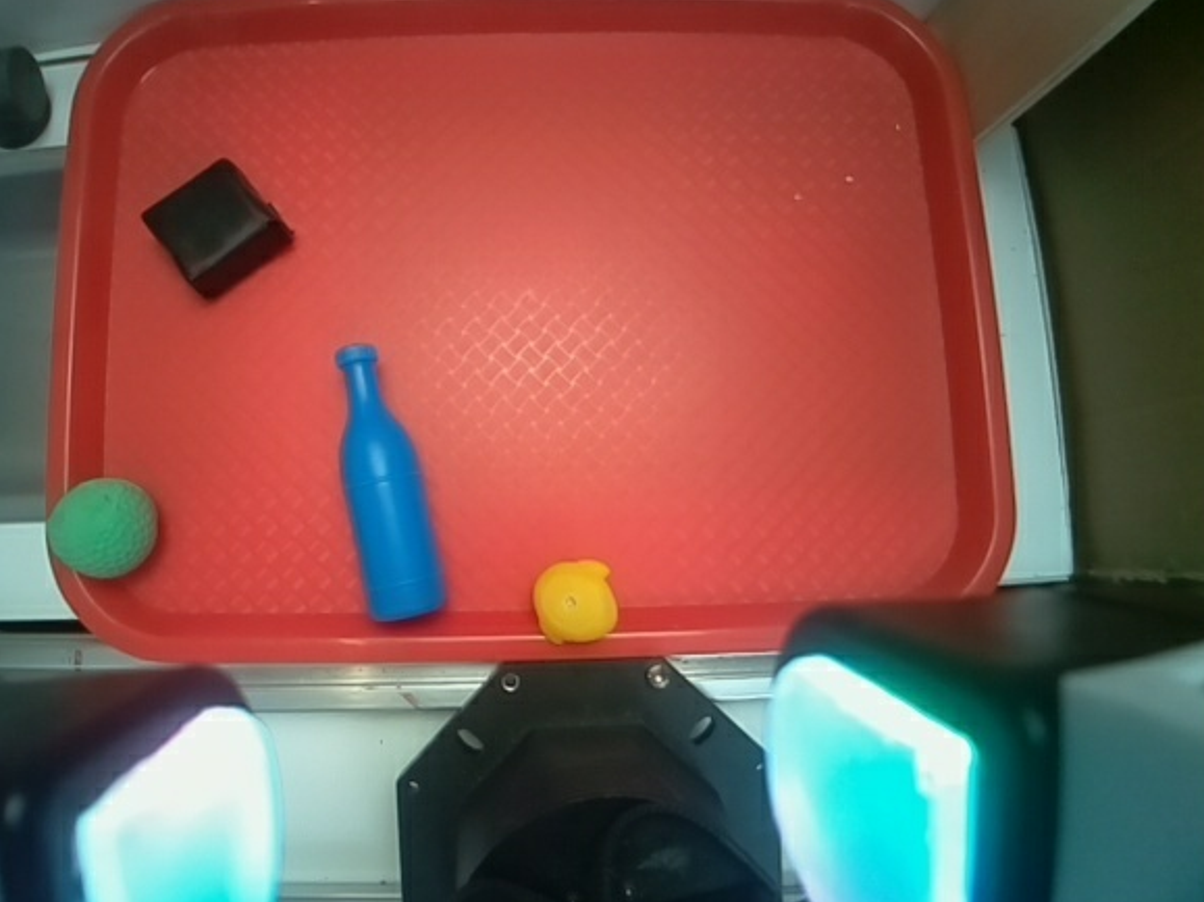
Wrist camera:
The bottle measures 3 cm across.
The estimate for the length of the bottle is 12 cm.
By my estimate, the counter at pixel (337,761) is 29 cm from the camera.
